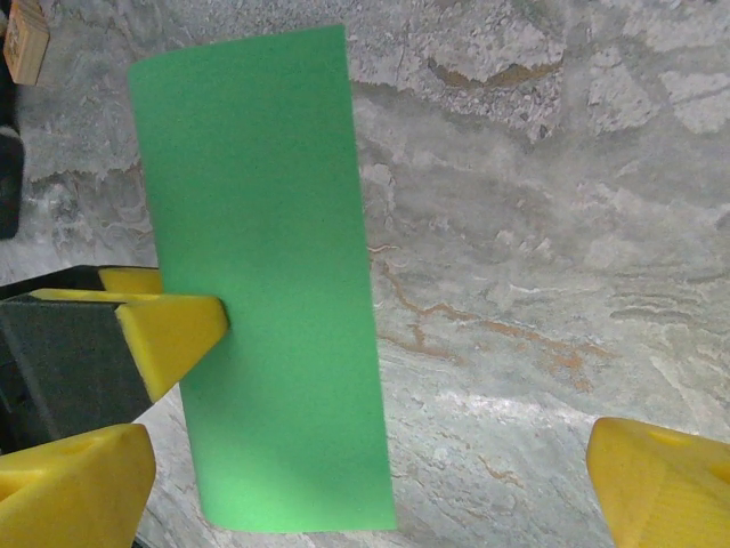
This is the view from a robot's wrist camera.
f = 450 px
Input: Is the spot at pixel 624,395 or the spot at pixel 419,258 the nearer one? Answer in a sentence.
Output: The spot at pixel 624,395 is closer.
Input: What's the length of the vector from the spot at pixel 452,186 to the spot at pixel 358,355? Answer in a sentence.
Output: It's about 7.7 cm.
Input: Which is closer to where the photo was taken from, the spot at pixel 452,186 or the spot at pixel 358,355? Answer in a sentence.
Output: That's the spot at pixel 452,186.
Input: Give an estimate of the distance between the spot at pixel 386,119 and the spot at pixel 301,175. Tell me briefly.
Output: Just about 4.1 cm.
